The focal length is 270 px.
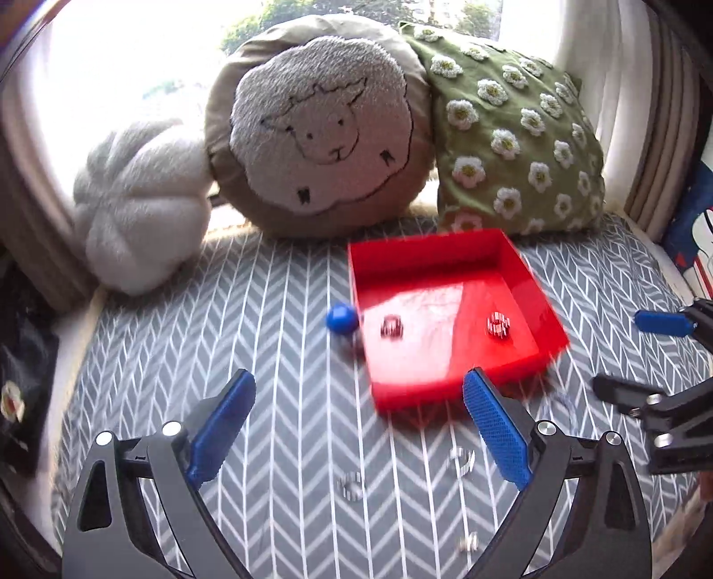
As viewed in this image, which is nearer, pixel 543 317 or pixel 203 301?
pixel 543 317

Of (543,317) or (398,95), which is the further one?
(398,95)

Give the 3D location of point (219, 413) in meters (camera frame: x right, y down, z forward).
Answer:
(-0.045, 0.039, 0.078)

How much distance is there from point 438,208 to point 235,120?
1.049 ft

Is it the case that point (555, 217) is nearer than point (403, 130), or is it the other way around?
point (403, 130)

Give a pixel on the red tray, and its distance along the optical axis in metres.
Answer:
(450,392), 0.230 metres

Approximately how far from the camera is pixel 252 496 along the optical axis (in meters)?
0.191

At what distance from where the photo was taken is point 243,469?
0.209 m

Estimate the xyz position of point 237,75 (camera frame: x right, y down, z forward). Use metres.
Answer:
(-0.165, -0.307, 0.263)

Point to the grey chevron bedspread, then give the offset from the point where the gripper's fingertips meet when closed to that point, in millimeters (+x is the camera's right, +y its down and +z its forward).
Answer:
[268,312], offset (-109, -14, 201)

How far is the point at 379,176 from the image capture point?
1.130ft

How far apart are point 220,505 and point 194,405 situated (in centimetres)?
11.7

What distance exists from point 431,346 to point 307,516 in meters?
0.212

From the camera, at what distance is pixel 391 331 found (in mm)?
291

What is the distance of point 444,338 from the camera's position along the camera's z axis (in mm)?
286

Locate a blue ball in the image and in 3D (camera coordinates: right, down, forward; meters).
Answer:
(341, 317), at (-0.013, 0.021, 0.261)

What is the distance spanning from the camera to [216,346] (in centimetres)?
30.2

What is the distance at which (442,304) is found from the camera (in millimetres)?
314

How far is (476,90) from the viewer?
11.12 inches

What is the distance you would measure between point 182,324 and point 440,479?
1.199ft
